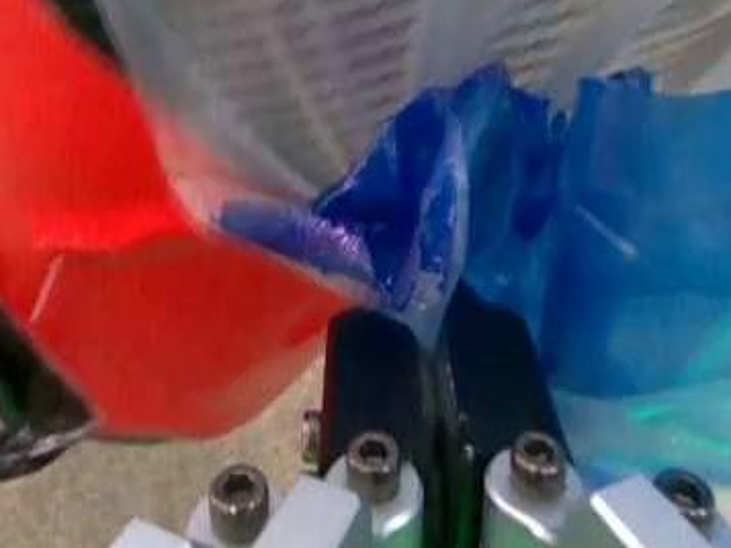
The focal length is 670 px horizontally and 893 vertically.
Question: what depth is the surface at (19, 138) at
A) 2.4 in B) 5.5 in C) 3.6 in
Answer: B

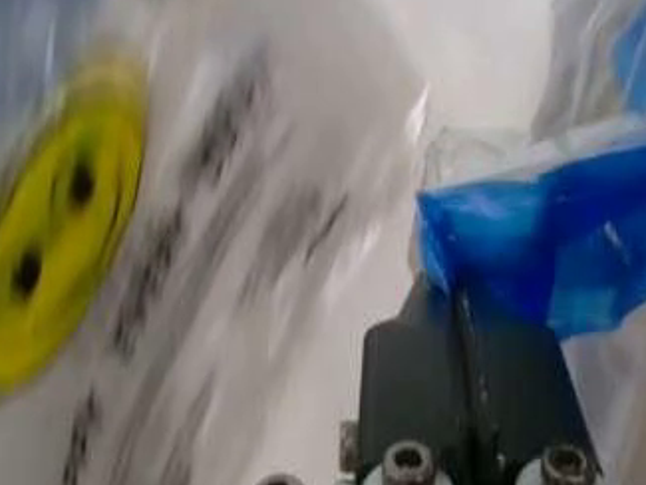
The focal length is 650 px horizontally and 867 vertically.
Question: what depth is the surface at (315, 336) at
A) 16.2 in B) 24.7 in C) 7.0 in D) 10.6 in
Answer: A

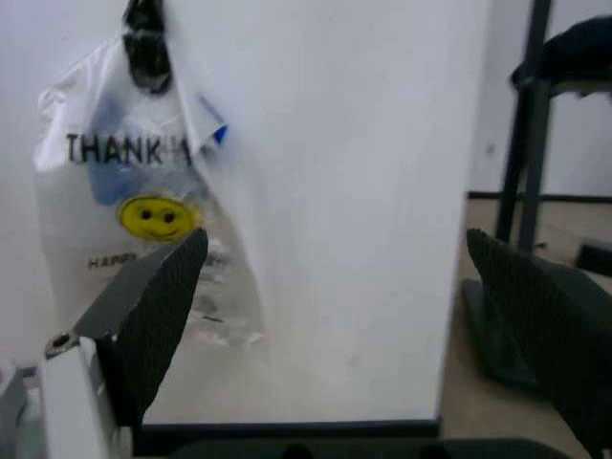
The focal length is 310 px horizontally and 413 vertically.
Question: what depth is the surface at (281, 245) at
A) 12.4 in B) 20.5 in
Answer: B

